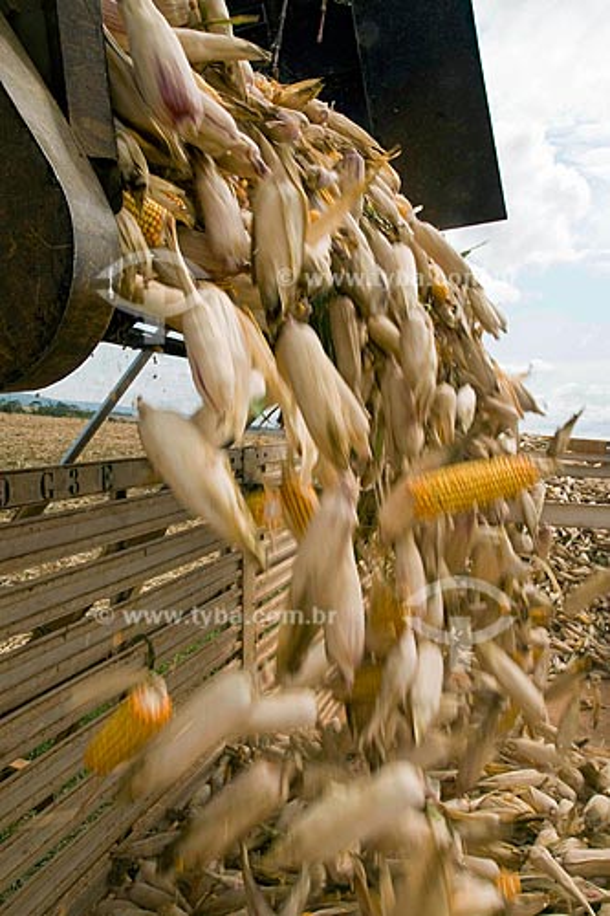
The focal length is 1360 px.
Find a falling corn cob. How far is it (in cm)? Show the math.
Location: (458, 490)
Opposite edges: (381, 513), (552, 462)
Size in the image = √((552 - 381)² + (513 - 462)²) = 178 px
True size ≈ 19.0 cm
Depth = focal length × true size / size in the image = 1360 × 19.0 / 178 = 145.2 cm
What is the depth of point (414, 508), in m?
1.418
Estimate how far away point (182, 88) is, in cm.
123.1
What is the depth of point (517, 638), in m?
1.914
